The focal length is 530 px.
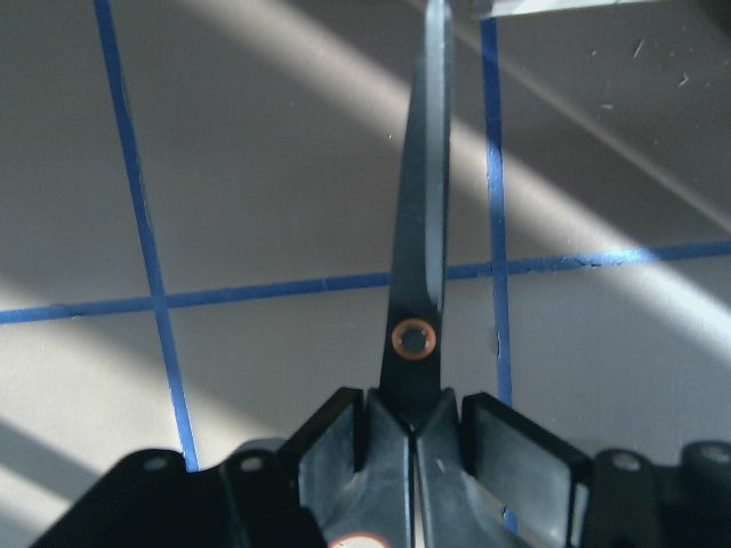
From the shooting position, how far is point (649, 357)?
367 millimetres

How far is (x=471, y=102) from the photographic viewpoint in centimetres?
32.8

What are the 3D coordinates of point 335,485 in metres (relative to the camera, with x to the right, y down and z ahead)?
(-0.009, 0.049, 0.123)

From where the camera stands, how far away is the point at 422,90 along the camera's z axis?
0.124 meters

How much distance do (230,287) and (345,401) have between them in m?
0.241

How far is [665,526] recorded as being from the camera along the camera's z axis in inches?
3.59

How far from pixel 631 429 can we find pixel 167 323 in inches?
13.05

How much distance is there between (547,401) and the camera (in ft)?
1.224

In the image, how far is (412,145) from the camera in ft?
0.413

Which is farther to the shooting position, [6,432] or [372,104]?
[6,432]

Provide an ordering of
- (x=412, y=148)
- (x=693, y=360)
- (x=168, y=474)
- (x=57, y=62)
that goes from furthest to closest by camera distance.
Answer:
(x=693, y=360)
(x=57, y=62)
(x=412, y=148)
(x=168, y=474)

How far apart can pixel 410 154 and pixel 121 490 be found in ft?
0.297

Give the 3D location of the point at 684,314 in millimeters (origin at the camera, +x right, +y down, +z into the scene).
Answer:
(210, 28, 361)

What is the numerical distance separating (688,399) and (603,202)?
156 mm

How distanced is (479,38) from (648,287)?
0.196 meters

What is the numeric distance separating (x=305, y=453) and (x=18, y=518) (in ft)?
1.341

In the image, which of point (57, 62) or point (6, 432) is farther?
point (6, 432)

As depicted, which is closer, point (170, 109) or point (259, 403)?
point (170, 109)

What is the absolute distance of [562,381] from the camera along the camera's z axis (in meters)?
0.370

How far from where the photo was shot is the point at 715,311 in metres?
0.361

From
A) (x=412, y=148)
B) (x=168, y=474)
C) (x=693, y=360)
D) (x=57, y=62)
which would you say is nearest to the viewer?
(x=168, y=474)

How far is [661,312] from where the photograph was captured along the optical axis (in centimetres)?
36.0

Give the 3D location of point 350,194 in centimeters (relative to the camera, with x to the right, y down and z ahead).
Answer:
(-1.6, -5.0, 33.9)
